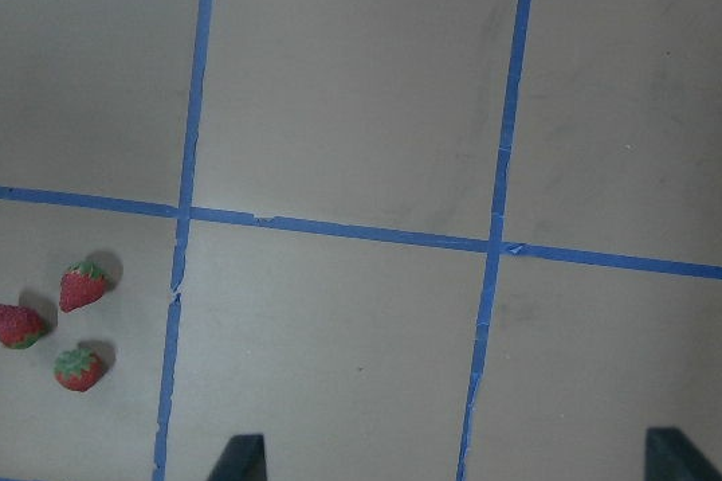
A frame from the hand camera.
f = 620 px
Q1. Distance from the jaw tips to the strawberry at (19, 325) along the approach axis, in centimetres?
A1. 29.9 cm or so.

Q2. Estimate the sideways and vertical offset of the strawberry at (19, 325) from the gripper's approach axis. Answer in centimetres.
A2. Move 30.4 cm left and 5.3 cm down.

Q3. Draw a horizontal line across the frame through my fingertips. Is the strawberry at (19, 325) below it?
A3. No.

